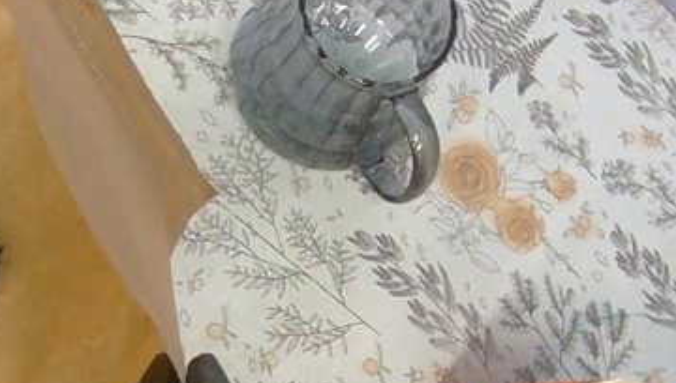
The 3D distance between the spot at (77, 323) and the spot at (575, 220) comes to 0.42m.
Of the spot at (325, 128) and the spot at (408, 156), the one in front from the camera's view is the spot at (325, 128).
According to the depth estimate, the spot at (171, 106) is 0.45m from the camera.
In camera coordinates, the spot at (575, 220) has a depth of 0.51m.
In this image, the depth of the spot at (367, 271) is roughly 0.46m.
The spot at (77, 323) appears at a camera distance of 0.13m.
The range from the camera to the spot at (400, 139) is 0.46m.
